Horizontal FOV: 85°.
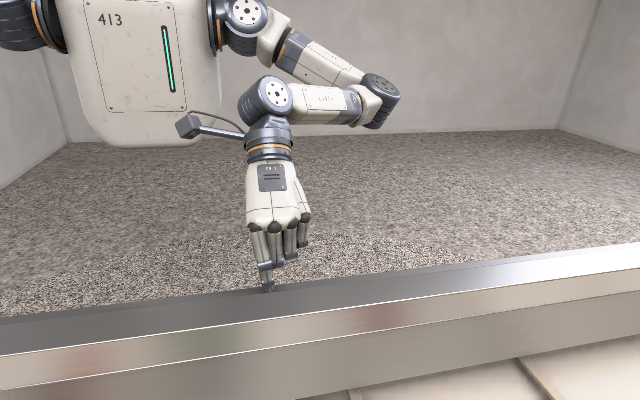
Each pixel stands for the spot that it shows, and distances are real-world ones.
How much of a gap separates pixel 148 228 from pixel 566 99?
5.807 m

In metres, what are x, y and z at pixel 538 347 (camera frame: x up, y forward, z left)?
(-0.199, 0.473, -0.294)

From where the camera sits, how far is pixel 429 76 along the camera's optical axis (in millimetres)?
4558

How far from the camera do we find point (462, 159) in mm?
3891

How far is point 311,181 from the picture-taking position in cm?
318.1

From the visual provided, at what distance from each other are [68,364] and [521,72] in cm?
574.0

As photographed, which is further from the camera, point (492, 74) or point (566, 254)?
point (492, 74)

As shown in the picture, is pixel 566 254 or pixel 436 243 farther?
pixel 436 243

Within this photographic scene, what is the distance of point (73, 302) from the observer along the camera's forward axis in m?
1.713

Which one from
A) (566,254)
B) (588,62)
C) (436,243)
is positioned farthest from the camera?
(588,62)

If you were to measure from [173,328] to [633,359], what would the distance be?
0.626m

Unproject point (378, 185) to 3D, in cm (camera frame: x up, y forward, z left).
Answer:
(13.0, 315.0, -52.5)

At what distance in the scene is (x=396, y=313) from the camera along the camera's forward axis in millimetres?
382

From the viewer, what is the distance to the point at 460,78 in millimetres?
4666

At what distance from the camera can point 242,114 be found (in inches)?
18.80

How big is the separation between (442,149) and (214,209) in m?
2.834

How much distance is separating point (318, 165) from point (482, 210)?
5.188 ft

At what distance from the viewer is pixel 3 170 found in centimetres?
284.6

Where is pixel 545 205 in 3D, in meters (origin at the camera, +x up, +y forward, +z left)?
(-0.045, 2.892, -1.858)

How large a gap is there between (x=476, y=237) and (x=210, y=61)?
221.9 centimetres

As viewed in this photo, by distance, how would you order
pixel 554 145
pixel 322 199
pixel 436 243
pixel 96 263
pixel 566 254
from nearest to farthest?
pixel 566 254
pixel 96 263
pixel 436 243
pixel 322 199
pixel 554 145

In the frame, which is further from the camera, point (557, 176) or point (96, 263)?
point (557, 176)

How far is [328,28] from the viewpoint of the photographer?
159.03 inches
